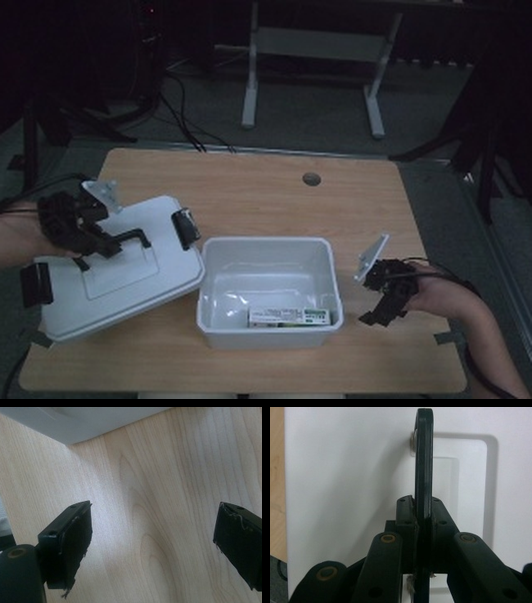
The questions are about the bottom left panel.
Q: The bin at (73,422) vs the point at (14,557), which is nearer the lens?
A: The point at (14,557).
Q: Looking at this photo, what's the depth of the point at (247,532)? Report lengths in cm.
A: Roughly 7 cm.
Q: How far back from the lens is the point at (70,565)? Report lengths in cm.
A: Roughly 7 cm.
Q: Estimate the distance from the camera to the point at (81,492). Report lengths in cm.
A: Roughly 17 cm.
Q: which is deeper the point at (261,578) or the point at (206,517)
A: The point at (206,517).
